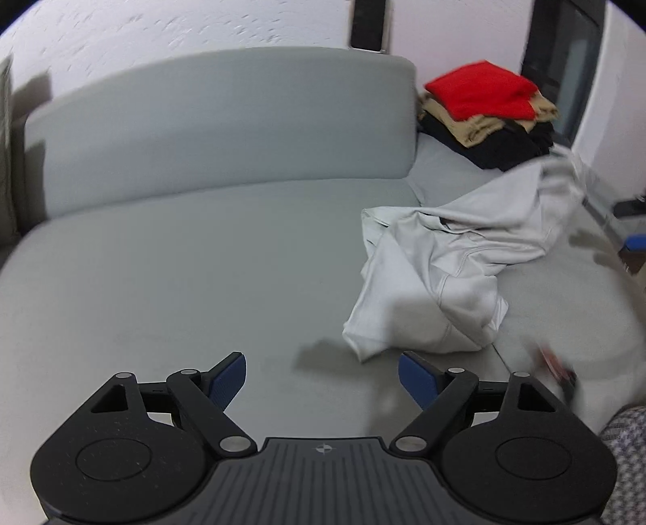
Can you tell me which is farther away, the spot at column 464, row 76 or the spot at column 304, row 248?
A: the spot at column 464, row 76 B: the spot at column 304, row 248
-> A
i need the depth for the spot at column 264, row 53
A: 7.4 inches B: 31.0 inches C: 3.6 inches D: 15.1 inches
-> D
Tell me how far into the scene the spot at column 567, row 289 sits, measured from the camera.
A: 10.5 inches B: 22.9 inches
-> A
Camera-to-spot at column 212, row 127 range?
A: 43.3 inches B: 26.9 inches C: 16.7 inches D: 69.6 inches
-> C
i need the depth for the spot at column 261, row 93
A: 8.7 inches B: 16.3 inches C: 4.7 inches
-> B
